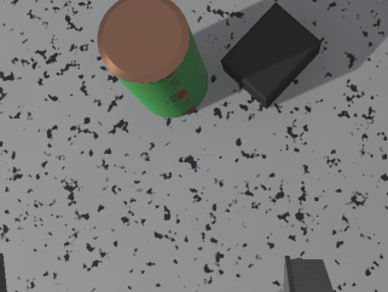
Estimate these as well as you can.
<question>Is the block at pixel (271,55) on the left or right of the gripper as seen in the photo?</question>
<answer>Confirmed: right.</answer>
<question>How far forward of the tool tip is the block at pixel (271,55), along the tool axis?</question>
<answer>About 389 millimeters, forward only.</answer>
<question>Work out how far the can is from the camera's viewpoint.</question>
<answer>Approximately 430 millimeters.</answer>
